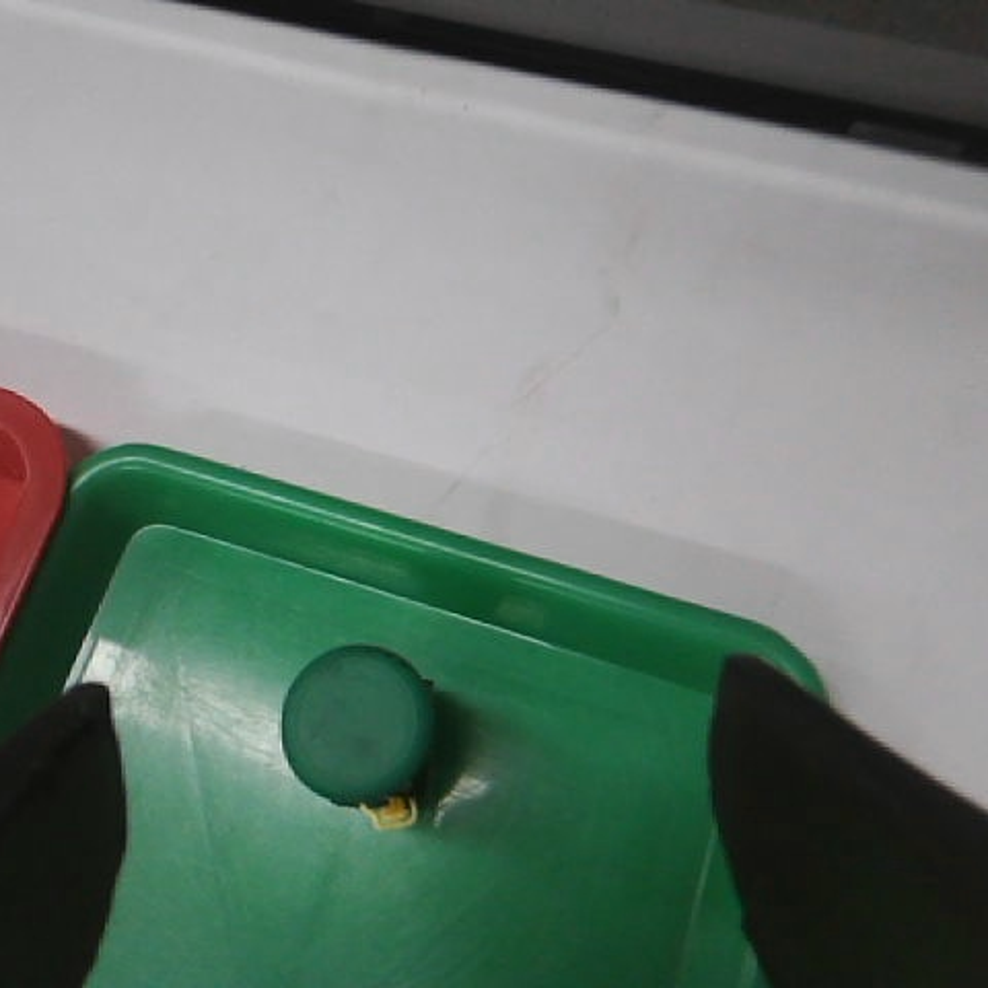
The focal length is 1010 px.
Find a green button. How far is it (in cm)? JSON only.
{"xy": [359, 709], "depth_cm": 24.9}
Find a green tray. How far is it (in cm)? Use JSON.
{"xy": [560, 863], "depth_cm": 30.5}
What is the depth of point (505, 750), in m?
0.32
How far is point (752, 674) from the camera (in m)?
0.11
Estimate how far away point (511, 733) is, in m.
0.32
